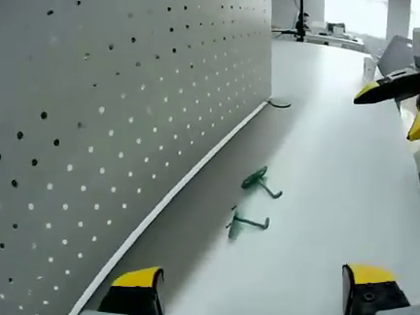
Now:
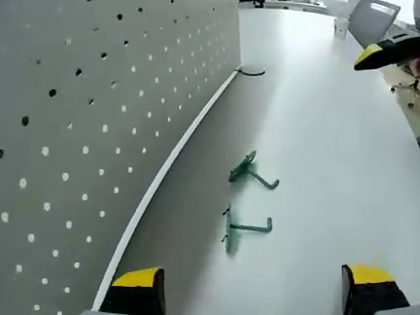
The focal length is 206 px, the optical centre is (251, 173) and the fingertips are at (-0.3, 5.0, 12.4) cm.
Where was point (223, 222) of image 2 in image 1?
[230, 217]
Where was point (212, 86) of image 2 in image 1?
[241, 112]
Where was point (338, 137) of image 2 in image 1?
[343, 163]
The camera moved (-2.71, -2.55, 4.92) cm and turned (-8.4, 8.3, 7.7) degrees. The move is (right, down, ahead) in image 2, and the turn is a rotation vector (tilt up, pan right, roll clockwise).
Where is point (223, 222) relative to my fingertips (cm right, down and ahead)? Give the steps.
Match in image 1: (230, 217)
Lens distortion: small
Without the rotation = (230, 217) rotated by (8.4, -8.3, -7.7) degrees = (204, 191)
Shift in y = 191 - 222 = -31 px
Pixels from centre = 191 - 173 = 18 px
Depth = (focal length * move down - pixels from centre * move ahead) / shift = (206 * (-2.55) - 18 * 4.92) / (-31) = (-525.3 - 88.56) / (-31) = -613.86 / (-31) = 19.8 cm
Right of the camera = (x - centre x) * depth / focal length = (223 - 251) * 19.8 / 206 = -2.7 cm
Down from the camera = (y - centre y) * depth / focal length = (222 - 173) * 19.8 / 206 = 4.7 cm
Offset = (right, down, depth) - fingertips = (-2.7, 4.7, 19.8) - (-0.3, 5.0, 12.4) = (-2.4, -0.3, 7.4) cm
Is that point where the fingertips would close? no
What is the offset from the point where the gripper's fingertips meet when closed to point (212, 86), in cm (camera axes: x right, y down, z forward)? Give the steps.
Match in image 1: (241, 112)
Lens distortion: too large to triangulate
Estimated depth ≈ 30.4 cm
Right of the camera ≈ -6.2 cm
Down from the camera ≈ -14.0 cm
Offset = (right, down, depth) - fingertips = (-6.2, -14.0, 30.4) - (-0.3, 5.0, 12.4) = (-5.9, -19.0, 18.0) cm
Is that point where the fingertips would close? no
